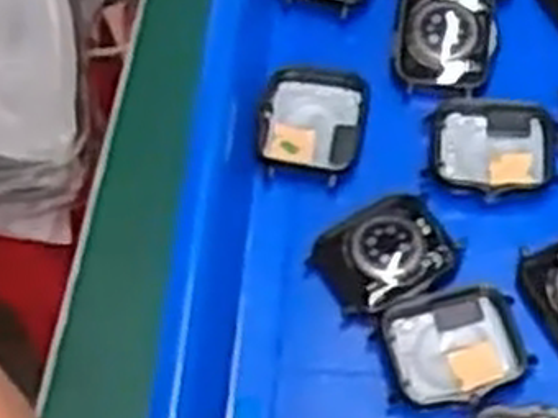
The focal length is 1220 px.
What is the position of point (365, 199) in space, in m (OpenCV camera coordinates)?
(0.030, -0.003, 0.428)

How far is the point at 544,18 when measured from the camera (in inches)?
18.21

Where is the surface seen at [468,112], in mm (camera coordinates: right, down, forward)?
(69, -35, 439)

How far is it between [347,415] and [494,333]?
0.055 meters

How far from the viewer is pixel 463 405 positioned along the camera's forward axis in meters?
0.383

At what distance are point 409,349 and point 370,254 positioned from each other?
0.111 feet

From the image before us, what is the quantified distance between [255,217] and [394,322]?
62 millimetres

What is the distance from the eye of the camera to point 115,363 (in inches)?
16.14

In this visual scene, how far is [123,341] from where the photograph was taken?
414 millimetres

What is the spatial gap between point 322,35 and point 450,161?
72mm

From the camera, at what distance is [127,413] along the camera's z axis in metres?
0.398

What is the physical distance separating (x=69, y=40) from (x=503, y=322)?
1.446 feet

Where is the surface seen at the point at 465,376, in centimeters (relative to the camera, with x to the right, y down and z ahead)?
(6.1, 5.5, 39.8)

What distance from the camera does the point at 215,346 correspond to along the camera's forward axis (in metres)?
0.408

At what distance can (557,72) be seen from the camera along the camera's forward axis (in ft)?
1.475

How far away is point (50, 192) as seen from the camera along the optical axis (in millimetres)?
760

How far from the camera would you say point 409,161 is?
1.431 ft

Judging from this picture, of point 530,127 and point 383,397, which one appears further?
point 530,127

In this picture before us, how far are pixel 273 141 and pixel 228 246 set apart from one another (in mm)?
42
